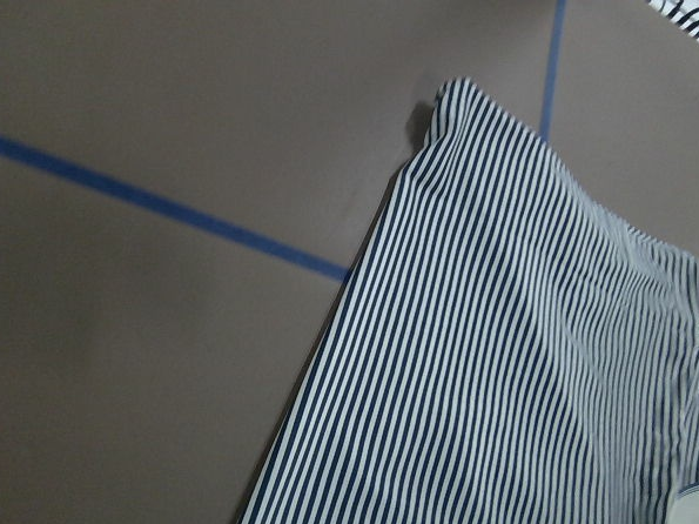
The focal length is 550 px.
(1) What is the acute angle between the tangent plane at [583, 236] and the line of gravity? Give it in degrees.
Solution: 80
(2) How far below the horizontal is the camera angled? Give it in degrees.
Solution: 62
